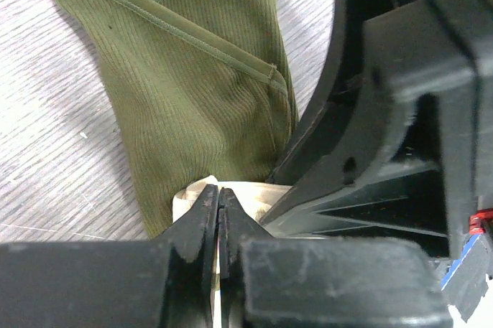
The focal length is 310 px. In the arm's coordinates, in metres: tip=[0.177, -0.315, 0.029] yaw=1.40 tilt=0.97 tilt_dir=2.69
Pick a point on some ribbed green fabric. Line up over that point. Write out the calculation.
Ribbed green fabric: at (187, 36)
Going straight down, the gripper lands at: (205, 192)
Gap right in the picture: about -0.014 m
Gap up in the picture: about 0.076 m
Picture right, in the arm's axes = (cos(yaw), sin(yaw)) = (cos(1.40), sin(1.40)) = (0.170, 0.985)
Picture up, in the arm's axes = (-sin(yaw), cos(yaw)) = (-0.985, 0.170)
Move = gap right * picture right + gap up * picture up = -0.014 * (0.170, 0.985) + 0.076 * (-0.985, 0.170) = (-0.077, -0.001) m
Goal = tip + move = (0.177, -0.315) + (-0.077, -0.001) = (0.100, -0.316) m
Length of the move = sqrt((-0.077)^2 + (-0.001)^2) = 0.077 m
Lined up before the move (within 0.02 m)? 0.077 >= 0.02, so no
